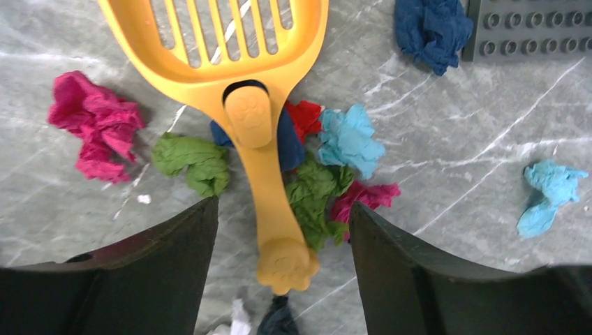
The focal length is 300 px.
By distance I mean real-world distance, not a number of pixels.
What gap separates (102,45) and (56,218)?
0.101 meters

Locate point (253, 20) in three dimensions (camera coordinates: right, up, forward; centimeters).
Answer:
(-2.4, 8.4, 16.9)

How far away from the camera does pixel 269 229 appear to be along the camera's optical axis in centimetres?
18.0

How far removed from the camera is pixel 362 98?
0.196 meters

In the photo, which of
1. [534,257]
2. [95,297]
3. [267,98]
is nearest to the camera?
[95,297]

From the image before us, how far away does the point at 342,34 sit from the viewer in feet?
0.598

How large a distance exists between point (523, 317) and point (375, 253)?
63mm

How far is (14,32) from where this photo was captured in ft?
0.478

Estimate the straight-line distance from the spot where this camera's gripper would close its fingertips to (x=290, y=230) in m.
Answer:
0.038

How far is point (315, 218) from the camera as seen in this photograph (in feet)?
0.635

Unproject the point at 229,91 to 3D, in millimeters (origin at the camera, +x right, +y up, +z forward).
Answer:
(-33, 38, 149)

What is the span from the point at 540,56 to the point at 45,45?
0.297 m

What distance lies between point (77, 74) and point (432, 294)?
153mm

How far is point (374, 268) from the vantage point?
0.340 feet

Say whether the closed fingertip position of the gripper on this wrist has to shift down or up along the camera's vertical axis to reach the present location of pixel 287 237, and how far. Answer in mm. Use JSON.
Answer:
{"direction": "down", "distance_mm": 24}

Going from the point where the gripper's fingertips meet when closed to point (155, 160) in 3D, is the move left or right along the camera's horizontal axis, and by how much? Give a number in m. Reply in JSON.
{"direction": "left", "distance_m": 0.065}

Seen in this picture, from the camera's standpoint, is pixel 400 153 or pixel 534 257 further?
pixel 534 257

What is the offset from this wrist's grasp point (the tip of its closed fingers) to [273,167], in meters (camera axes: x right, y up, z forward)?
(-0.006, 0.019, 0.015)

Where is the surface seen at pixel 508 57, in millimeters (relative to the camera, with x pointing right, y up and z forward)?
(141, 74, 197)

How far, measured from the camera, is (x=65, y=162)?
0.165m

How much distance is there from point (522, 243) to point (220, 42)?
29.8 centimetres

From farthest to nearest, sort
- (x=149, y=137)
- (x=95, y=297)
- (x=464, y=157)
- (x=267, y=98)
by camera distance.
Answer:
(x=464, y=157)
(x=149, y=137)
(x=267, y=98)
(x=95, y=297)

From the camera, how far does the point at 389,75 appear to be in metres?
0.196

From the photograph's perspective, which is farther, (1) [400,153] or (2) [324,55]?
(1) [400,153]

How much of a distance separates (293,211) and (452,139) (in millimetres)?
129

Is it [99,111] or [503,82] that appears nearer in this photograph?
[99,111]

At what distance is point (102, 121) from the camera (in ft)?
0.486
